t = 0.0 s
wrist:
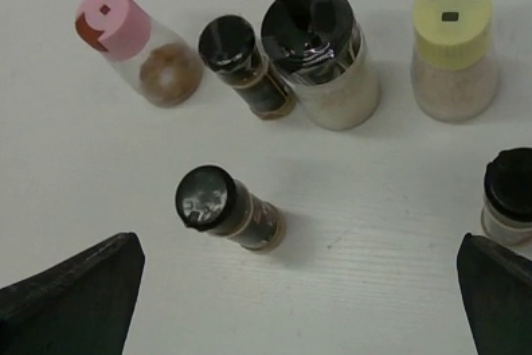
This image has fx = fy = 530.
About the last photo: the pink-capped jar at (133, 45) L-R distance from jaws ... left: 12.4 cm
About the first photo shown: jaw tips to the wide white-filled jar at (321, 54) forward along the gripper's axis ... 18.2 cm
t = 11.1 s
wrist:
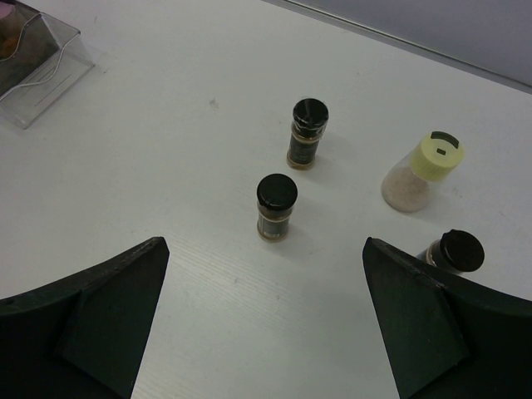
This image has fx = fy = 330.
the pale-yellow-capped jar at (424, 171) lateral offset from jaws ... right: 17.6 cm
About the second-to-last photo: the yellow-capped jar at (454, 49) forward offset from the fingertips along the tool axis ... 17.4 cm
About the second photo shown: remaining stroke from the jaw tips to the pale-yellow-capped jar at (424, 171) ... 17.6 cm
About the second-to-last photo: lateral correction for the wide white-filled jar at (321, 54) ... right
